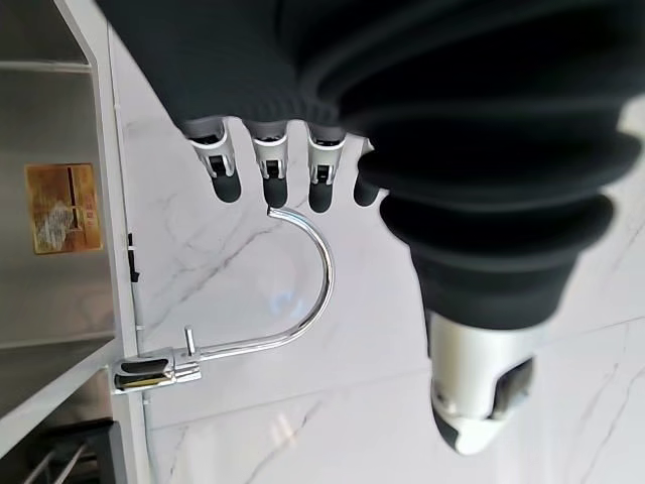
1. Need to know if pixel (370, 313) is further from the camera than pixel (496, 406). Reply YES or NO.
YES
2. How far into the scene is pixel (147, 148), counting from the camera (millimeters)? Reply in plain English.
Roughly 503 millimetres from the viewpoint.
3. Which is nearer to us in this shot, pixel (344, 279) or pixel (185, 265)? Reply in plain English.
Pixel (185, 265) is closer to the camera.
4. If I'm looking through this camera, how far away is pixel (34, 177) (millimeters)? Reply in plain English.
Around 373 millimetres.
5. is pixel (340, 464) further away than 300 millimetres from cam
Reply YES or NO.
YES
